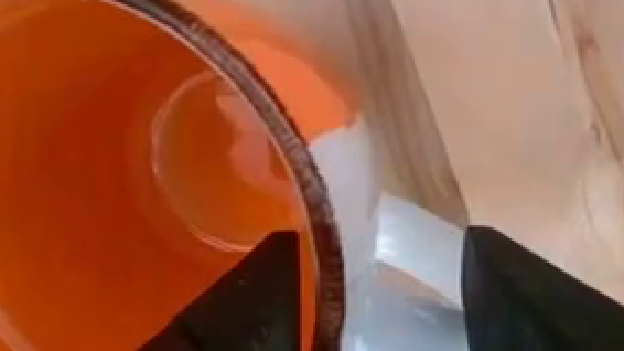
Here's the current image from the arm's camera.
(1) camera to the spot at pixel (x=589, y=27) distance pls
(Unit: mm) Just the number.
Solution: 174
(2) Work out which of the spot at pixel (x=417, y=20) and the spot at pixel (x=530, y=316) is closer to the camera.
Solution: spot at pixel (x=530, y=316)
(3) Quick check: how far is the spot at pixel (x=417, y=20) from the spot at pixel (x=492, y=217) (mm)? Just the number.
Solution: 55
